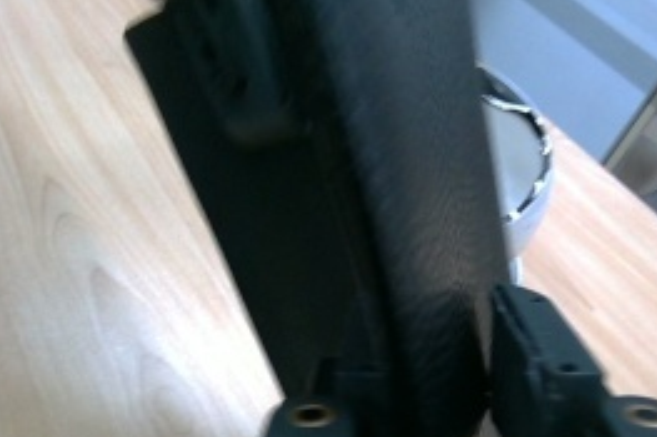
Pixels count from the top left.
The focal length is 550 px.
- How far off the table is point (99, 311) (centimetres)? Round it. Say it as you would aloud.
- zero centimetres
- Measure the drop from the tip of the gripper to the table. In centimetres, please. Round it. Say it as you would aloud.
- fifteen centimetres
